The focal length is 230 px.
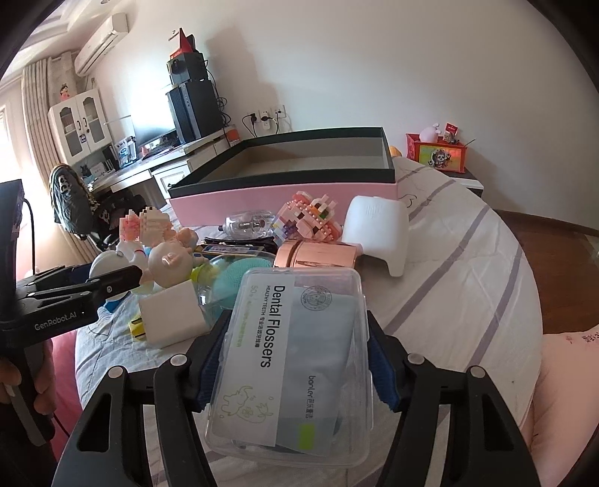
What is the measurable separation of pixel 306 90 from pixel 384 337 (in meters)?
1.440

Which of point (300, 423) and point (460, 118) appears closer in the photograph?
point (300, 423)

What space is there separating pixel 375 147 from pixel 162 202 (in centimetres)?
225.3

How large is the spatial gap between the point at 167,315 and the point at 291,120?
4.666ft

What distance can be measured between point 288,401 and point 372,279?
0.392 feet

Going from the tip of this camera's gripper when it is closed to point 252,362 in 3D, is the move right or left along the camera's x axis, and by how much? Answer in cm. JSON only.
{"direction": "left", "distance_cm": 1.7}

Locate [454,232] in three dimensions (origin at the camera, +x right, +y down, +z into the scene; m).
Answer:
(0.155, -0.023, 0.185)

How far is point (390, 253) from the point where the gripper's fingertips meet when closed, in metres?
0.079

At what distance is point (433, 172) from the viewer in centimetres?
29.2

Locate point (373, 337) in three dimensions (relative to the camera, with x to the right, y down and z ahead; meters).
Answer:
(0.031, 0.032, 0.084)

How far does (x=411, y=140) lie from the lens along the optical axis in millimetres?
1033

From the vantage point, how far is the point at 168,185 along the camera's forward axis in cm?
111.4

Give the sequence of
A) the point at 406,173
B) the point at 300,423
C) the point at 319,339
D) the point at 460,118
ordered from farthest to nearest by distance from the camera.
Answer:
the point at 460,118 → the point at 406,173 → the point at 319,339 → the point at 300,423

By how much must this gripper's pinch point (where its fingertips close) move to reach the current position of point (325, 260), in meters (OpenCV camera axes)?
(0.017, -0.034, 0.012)

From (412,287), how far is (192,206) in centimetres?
26.2

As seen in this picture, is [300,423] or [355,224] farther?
[355,224]

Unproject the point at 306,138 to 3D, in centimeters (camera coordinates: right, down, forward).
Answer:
(2.0, -22.2, 39.4)

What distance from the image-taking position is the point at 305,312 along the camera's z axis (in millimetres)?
94

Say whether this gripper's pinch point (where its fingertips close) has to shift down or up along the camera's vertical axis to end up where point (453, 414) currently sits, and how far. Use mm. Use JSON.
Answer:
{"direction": "down", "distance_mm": 17}

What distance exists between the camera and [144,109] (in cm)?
118.3

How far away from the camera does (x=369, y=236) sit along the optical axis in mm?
156

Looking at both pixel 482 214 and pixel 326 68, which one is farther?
pixel 326 68

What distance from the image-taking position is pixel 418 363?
6.7cm

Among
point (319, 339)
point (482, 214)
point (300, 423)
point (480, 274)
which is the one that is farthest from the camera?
point (482, 214)

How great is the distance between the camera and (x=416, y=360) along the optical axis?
6.9cm

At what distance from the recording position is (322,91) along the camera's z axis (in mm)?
1093

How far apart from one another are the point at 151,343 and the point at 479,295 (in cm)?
24.4
